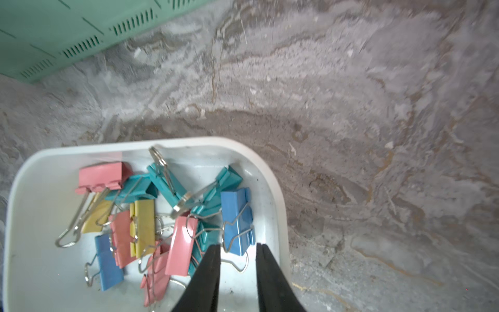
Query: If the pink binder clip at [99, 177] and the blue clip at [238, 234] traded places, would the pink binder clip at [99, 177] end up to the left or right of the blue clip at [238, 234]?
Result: Right.
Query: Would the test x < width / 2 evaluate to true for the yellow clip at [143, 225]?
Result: Yes.
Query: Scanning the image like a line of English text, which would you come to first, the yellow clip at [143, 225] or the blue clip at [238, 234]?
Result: The yellow clip.
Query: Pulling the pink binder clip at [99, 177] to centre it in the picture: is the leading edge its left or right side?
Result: Right.
